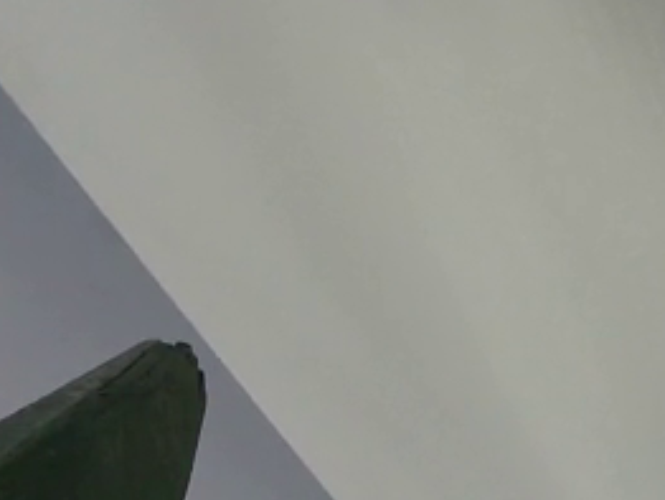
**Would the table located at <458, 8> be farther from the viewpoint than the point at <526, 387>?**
no

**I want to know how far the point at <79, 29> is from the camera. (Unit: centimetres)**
29.8

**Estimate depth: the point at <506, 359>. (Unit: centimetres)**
27.7

